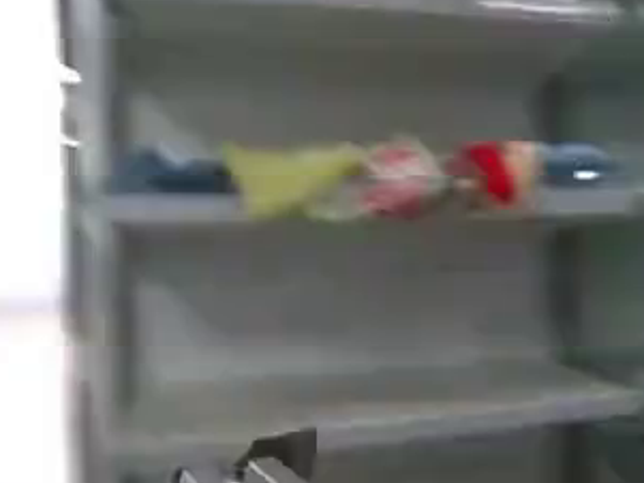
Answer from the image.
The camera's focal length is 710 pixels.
Prompt: what depth is the spot at pixel column 565, row 135 at
Report lengths in feet.
Response: I'd say 4.8 ft.

Prompt: Distance of the spot at pixel column 264, row 33 from the lens? Report lengths in feet.
Response: The camera is 4.2 ft from the spot at pixel column 264, row 33.

Prompt: From the camera, how far is the spot at pixel column 501, row 394? Report lengths in feet.
Response: Looks like 4.0 ft.

